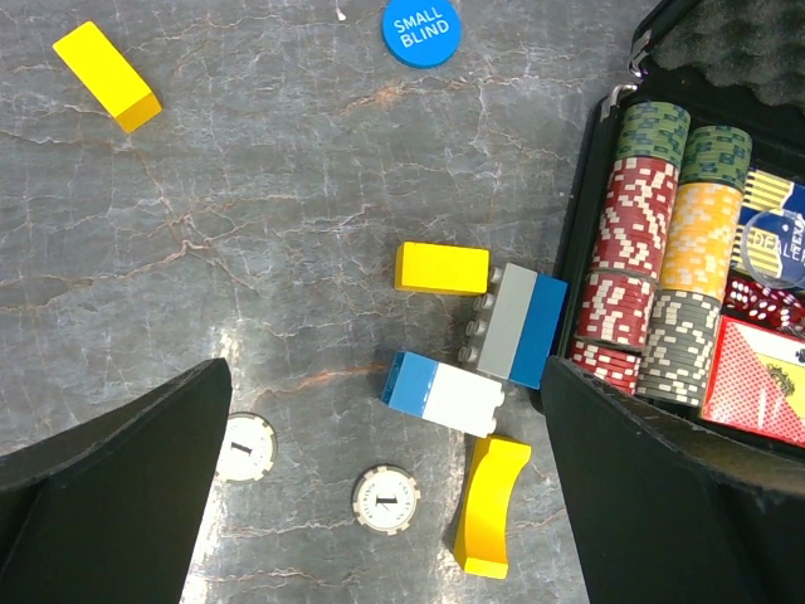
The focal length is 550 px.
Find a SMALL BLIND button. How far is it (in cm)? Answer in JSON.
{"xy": [420, 30], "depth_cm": 33.9}
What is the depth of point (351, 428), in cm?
31.9
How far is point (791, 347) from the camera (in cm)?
33.6
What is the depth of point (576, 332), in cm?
31.3
